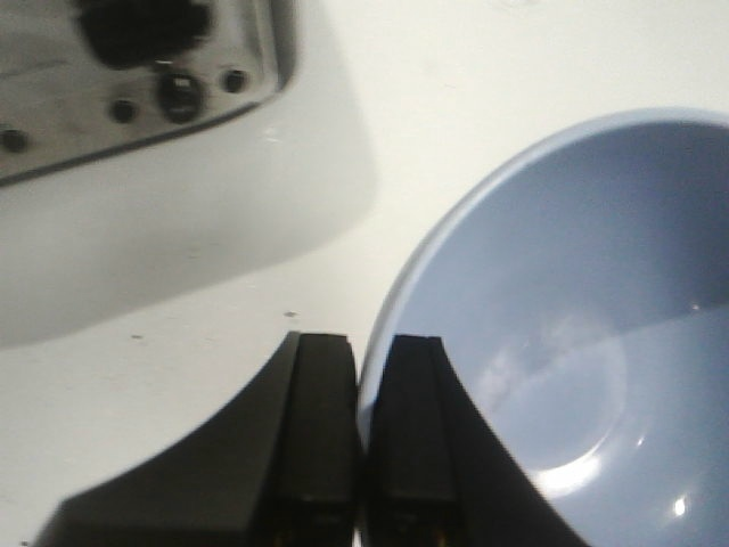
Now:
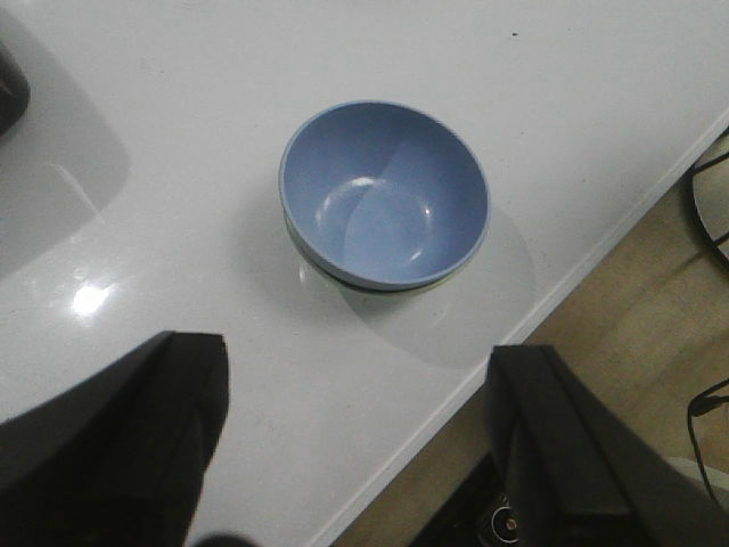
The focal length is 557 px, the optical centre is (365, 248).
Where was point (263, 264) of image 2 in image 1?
hidden
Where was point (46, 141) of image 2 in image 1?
[287, 127]
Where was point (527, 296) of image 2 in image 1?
out of view
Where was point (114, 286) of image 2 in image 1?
hidden
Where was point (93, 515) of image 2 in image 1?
on the gripper
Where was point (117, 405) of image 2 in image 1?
on the gripper
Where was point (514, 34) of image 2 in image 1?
out of view
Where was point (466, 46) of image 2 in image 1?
out of view
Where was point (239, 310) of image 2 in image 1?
hidden
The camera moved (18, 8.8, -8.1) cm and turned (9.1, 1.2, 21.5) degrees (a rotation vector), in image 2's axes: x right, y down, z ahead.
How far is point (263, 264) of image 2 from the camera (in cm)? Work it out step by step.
Match in image 1: hidden, so can't triangulate
Depth ~ 40.4 cm
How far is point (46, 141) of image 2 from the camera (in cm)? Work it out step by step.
Match in image 1: (287, 127)
Lens distortion: small
With the camera's turn undone = (287, 127) rotated by (-9.1, -1.2, -21.5) degrees = (255, 253)
Shift in x = 255 - 46 = 209 px
Pixels from centre = 255 - 365 = -110 px
Depth = (focal length * move right - pixels from centre * move ahead) / shift = (557 * 18 - (-110) * (-8.1)) / 209 = (10026 - 891) / 209 = 9135 / 209 = 43.7 cm
